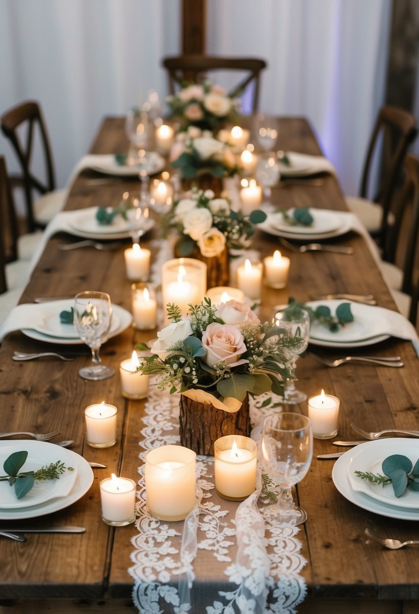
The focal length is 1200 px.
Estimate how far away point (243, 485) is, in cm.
201.3
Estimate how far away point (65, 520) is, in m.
1.976
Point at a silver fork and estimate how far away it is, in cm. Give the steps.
Position in the image: (359, 359)
Endpoints: (307, 355), (402, 363)
Span in pixels = √((402 - 307)² + (363 - 355)²) = 95 px
Physical span ≈ 19.5 cm
Depth = focal length × physical span / span in pixels = 1200 × 19.5 / 95 = 246.3 cm
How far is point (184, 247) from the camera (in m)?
2.703
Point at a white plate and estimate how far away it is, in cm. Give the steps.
Position in the image: (65, 341)
Endpoints: (26, 336), (131, 318)
Span in pixels = √((131 - 26)² + (336 - 318)²) = 107 px
Physical span ≈ 22.6 cm
Depth = focal length × physical span / span in pixels = 1200 × 22.6 / 107 = 253.5 cm
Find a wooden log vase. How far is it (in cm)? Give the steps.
Position in the image: (210, 424)
Endpoints: (179, 427), (249, 420)
Span in pixels = √((249 - 179)² + (427 - 420)²) = 70 px
Physical span ≈ 12.5 cm
Depth = focal length × physical span / span in pixels = 1200 × 12.5 / 70 = 214.3 cm
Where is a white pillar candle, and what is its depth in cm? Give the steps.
Position in the image: (170, 482)
Endpoints: (170, 520), (171, 445)
Span in pixels = √((171 - 170)² + (520 - 445)²) = 75 px
Physical span ≈ 12.3 cm
Depth = focal length × physical span / span in pixels = 1200 × 12.3 / 75 = 196.8 cm
